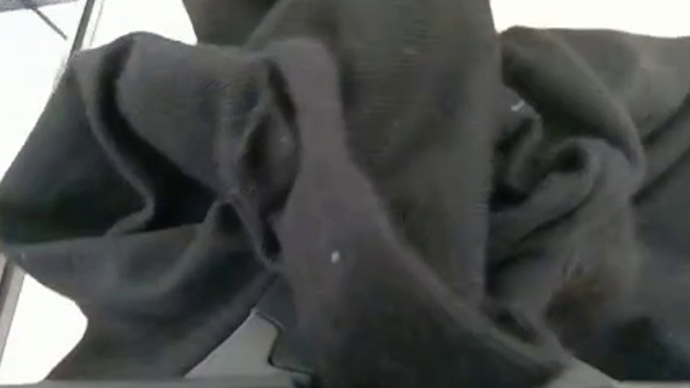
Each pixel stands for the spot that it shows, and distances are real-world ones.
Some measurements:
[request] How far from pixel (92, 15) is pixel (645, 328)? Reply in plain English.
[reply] They're about 35.7 centimetres apart.
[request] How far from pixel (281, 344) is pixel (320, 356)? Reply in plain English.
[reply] They're about 0.5 centimetres apart.
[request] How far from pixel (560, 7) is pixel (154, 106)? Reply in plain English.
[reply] They're about 26.1 centimetres apart.
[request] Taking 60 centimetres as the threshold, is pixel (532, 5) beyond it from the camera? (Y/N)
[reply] N
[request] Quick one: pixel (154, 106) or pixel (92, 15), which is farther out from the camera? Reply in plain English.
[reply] Pixel (92, 15) is the more distant one.
